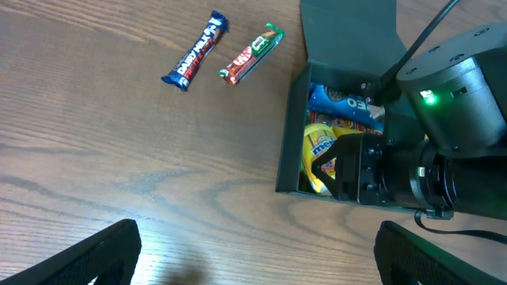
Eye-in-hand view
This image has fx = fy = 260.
Operator: If this photo were placed immediately to the left of another photo, would the blue packet at (341, 100) be closer to the join than to this photo's outer edge?
Robot: Yes
Operator: Scanning the image from right to left, would you reach the blue packet at (341, 100) before or after the gripper?
Robot: Before
